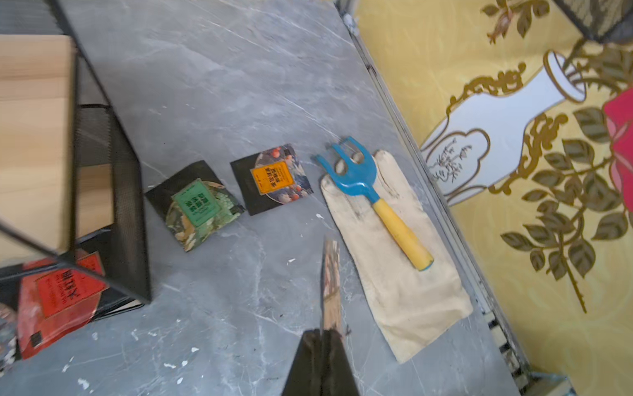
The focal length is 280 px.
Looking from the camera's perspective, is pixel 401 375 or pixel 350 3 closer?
pixel 401 375

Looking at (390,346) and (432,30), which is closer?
(390,346)

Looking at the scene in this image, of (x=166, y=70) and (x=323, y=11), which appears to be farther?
(x=323, y=11)

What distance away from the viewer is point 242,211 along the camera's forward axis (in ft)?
1.15

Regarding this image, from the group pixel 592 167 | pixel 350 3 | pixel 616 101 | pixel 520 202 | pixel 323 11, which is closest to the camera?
pixel 616 101

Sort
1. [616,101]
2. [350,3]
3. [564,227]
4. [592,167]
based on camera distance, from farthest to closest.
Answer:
[350,3] > [564,227] > [592,167] > [616,101]

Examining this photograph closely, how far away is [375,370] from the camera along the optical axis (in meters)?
0.32

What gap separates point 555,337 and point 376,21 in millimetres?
614

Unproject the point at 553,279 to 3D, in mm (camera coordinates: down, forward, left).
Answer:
(104, 391, -327)

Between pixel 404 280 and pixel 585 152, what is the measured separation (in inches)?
10.35

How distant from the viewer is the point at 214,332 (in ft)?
0.97

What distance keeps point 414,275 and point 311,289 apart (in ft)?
0.46

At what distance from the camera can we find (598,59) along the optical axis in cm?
31.8

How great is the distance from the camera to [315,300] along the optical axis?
33.5 cm

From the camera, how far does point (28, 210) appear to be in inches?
5.84

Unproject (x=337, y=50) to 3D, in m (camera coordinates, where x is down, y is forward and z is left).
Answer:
(-0.265, 0.529, -0.042)

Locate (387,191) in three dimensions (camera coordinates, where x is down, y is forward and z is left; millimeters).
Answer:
(-9, 415, -106)

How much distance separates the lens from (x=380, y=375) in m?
0.32

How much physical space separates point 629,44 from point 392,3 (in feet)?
1.26

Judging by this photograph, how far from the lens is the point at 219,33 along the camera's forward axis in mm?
466

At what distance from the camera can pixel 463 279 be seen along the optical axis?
417 mm

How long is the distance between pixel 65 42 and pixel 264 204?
0.23 meters

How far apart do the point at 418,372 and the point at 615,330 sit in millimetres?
241
